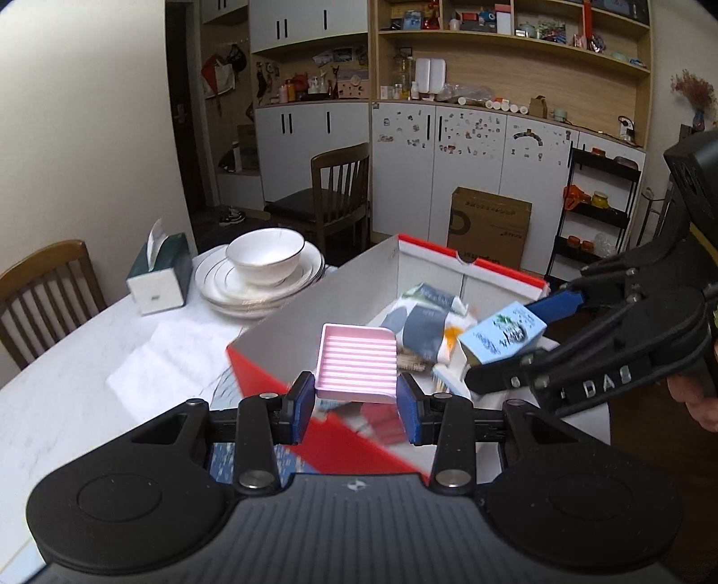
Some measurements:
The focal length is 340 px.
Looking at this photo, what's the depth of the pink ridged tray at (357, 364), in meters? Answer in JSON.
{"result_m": 0.176}
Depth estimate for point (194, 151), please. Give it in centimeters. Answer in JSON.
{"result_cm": 264.3}
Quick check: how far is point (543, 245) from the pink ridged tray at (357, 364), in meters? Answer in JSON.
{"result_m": 1.881}
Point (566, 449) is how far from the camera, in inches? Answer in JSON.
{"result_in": 2.3}
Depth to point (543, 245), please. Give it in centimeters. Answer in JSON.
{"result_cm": 168.6}
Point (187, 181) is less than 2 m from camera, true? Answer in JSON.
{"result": false}
